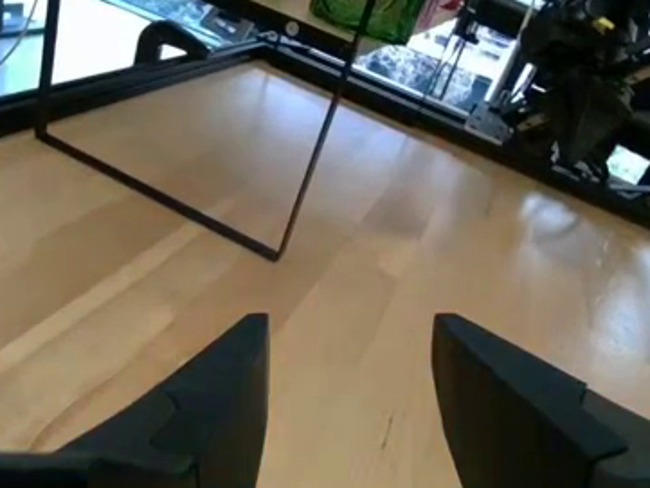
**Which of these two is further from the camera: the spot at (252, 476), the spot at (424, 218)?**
spot at (424, 218)

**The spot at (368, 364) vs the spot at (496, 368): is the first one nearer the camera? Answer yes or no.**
no

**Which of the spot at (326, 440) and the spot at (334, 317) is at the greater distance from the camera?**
spot at (334, 317)

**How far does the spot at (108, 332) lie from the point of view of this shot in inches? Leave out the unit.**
11.0

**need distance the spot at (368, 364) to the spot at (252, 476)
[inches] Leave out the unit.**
9.5

